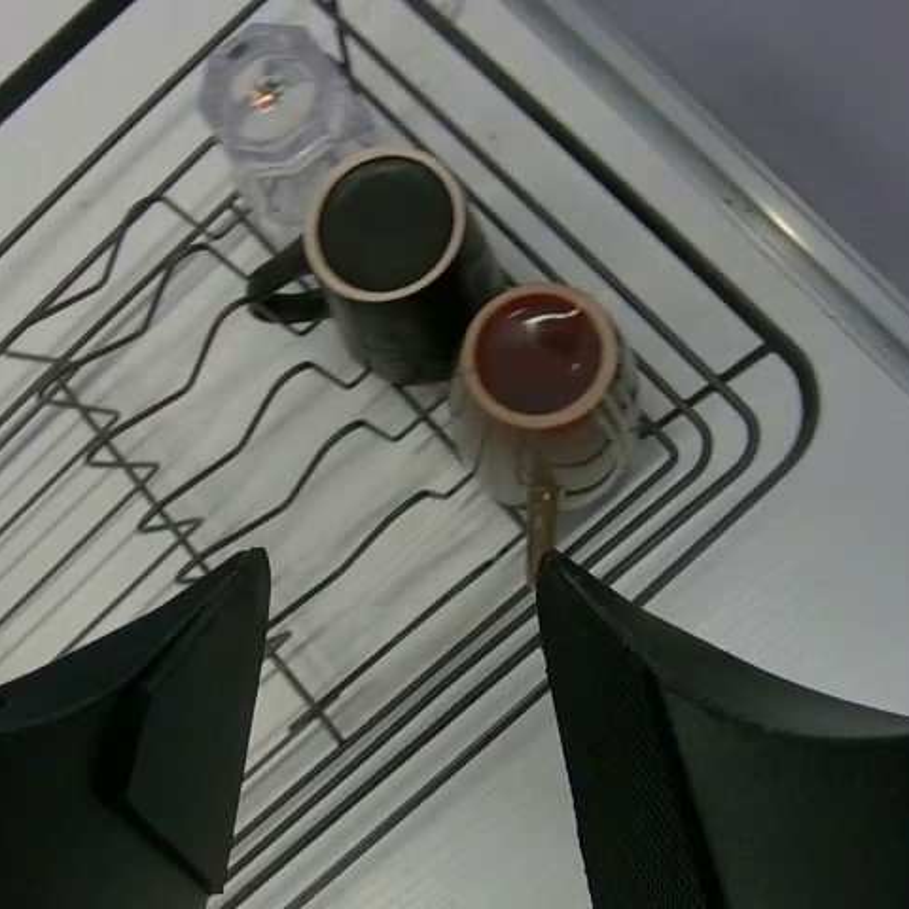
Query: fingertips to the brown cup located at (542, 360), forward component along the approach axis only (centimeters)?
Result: 6.9 cm
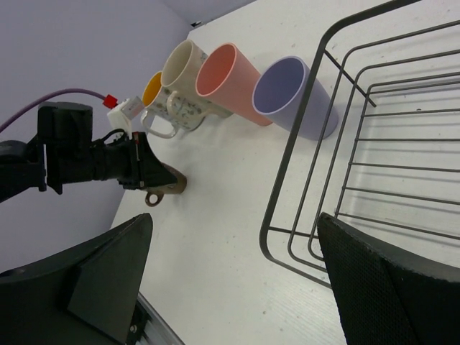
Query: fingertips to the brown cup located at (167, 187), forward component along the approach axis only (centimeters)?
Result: 23.0 cm
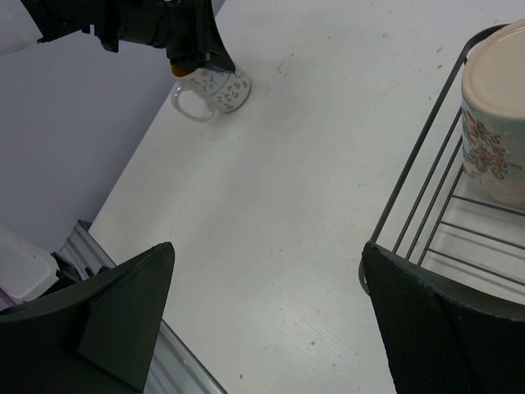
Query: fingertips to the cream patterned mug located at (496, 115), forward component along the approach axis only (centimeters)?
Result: 8.3 cm
